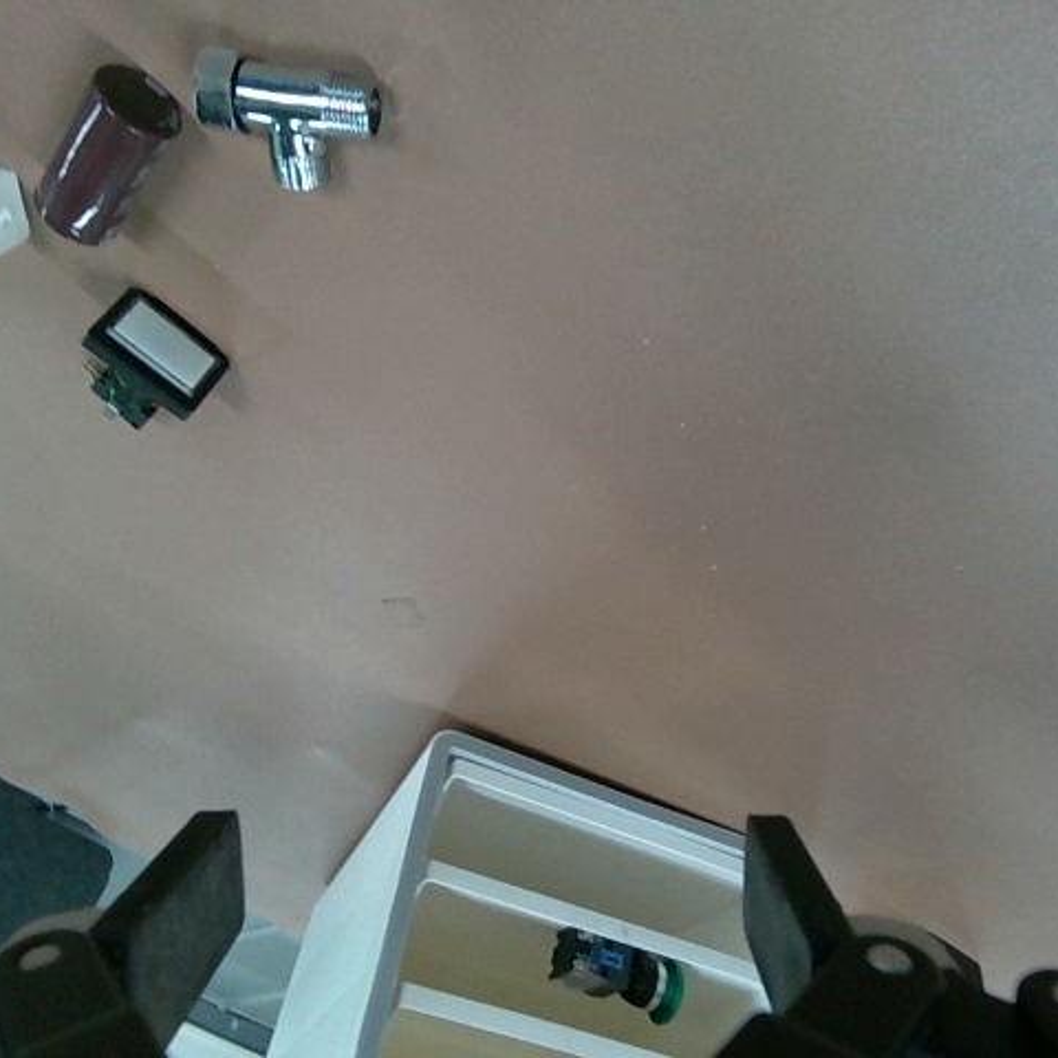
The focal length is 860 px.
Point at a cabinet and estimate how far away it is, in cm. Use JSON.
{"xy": [375, 937], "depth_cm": 46.7}
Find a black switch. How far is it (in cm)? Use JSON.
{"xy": [159, 360], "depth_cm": 35.2}
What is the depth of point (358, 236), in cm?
32.4
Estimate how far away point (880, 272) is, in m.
0.299
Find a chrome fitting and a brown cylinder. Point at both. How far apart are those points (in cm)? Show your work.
Chrome fitting: pixel (285, 111), depth ≈ 27.7 cm
Brown cylinder: pixel (104, 153), depth ≈ 29.1 cm
Gap across the image ≈ 6.7 cm
Depth gap = 29.1 - 27.7 = 1.4 cm
Total distance = √(gap across the image² + depth gap²) = √(6.7² + 1.4²) = 6.8 cm
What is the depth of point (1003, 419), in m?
0.330
